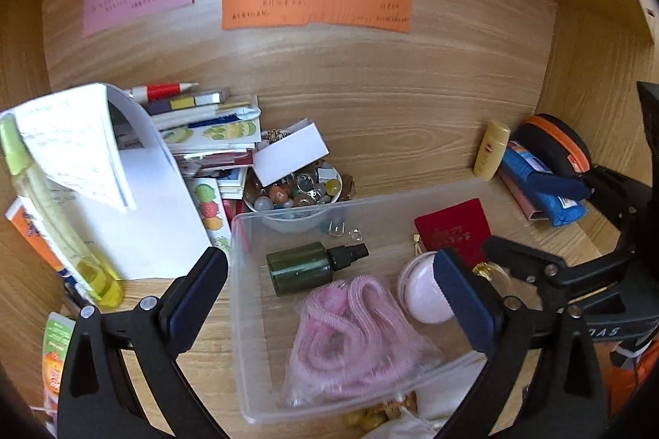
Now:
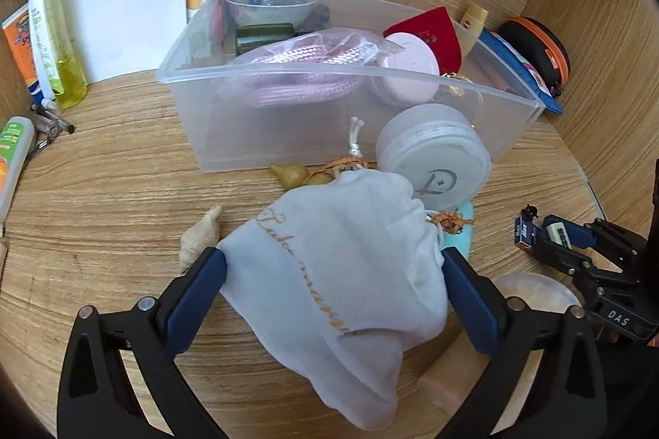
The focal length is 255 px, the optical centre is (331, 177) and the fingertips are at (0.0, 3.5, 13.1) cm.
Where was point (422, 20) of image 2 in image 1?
[451, 215]
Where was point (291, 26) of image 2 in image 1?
[322, 249]
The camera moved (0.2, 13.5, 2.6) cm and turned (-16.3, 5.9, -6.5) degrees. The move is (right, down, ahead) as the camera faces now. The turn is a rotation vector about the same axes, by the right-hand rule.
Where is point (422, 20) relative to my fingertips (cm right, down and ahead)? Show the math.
Match in image 1: (451, 215)
Lens distortion: too large to triangulate
Depth by eye ≈ 20.0 cm
Right of the camera ≈ 8.8 cm
Down from the camera ≈ -15.1 cm
From the fingertips = (right, down, depth) - fingertips = (8.8, -15.1, 20.0) - (0.0, 3.5, 13.1) = (8.8, -18.6, 6.9) cm
If I closed now, would that point be between the fingertips? no
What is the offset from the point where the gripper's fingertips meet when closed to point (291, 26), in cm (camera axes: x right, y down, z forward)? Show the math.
Match in image 1: (322, 249)
Lens distortion: too large to triangulate
Depth by eye ≈ 19.9 cm
Right of the camera ≈ -3.6 cm
Down from the camera ≈ -13.6 cm
From the fingertips = (right, down, depth) - fingertips = (-3.6, -13.6, 19.9) - (0.0, 3.5, 13.1) = (-3.6, -17.1, 6.8) cm
If I closed now, would that point be between the fingertips? no
